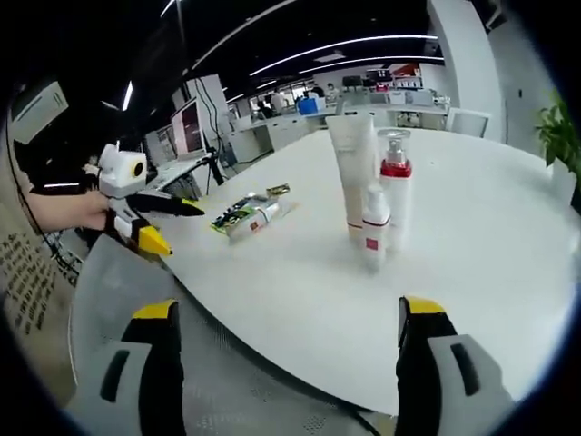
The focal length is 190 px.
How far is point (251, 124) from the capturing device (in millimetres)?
3388

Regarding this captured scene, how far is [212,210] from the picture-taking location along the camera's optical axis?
0.542m

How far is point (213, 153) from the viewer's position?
69.9 cm

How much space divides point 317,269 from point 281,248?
0.270 feet

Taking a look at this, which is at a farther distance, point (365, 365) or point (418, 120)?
point (418, 120)

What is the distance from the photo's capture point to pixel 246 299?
9.94 inches

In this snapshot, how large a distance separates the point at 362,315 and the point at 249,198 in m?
0.430

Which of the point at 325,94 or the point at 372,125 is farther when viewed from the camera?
the point at 325,94

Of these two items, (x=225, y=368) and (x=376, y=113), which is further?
(x=376, y=113)

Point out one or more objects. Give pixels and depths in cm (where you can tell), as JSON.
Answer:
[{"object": "pump bottle", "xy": [396, 186], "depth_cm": 19.4}, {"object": "tall white tube", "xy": [353, 177], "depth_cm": 23.1}, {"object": "white table", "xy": [472, 272]}, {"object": "small white bottle", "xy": [374, 227], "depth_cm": 19.3}]

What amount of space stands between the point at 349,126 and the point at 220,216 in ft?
1.311

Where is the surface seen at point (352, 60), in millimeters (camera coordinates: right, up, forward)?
(1685, 4122, 3519)

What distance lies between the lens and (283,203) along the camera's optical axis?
45.8 centimetres

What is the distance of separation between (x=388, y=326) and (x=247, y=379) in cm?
16.8

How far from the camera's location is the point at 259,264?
1.004 ft

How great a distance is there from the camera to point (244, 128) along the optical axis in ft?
11.082

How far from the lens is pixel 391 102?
7.127ft

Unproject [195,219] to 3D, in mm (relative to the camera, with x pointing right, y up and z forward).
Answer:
(-279, -4, 530)
